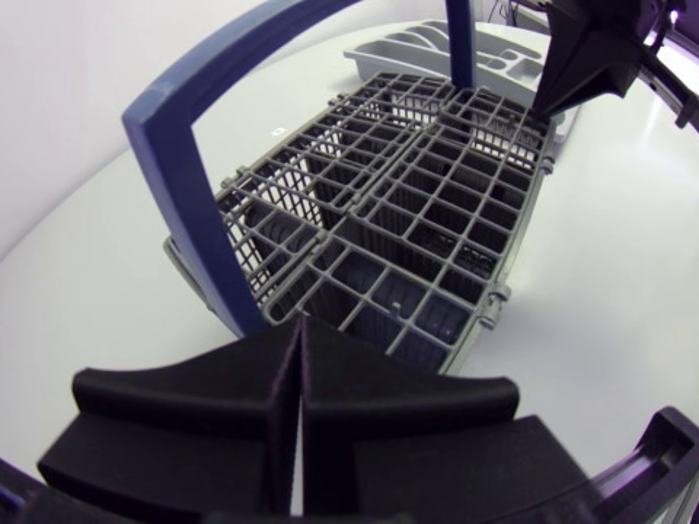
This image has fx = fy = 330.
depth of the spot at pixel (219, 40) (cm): 7.4
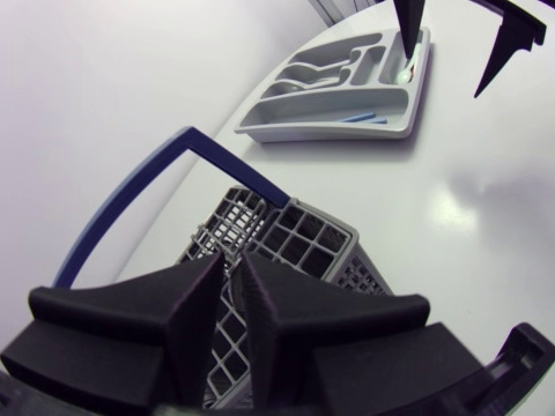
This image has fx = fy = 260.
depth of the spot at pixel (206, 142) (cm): 14.2
